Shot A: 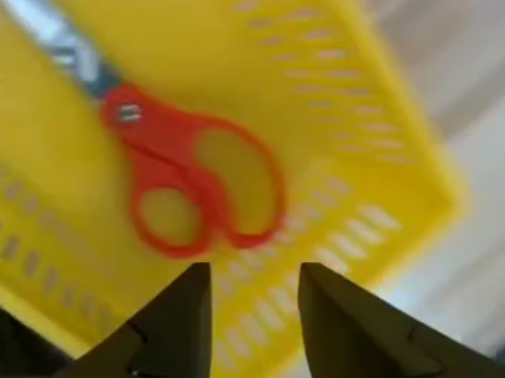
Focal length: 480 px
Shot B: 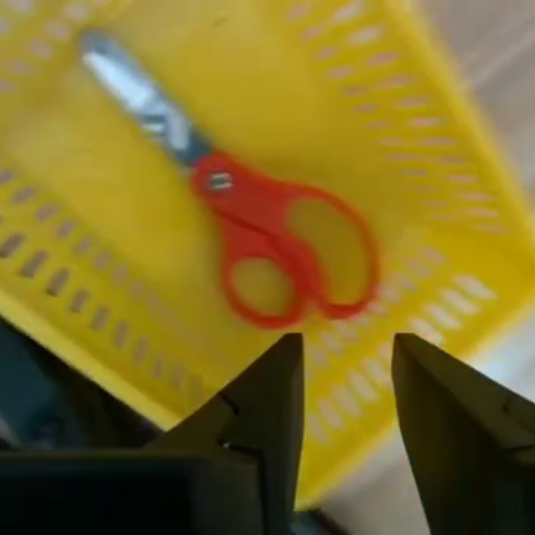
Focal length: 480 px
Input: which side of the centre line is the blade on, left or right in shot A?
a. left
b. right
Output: a
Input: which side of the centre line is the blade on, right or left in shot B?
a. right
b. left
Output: b
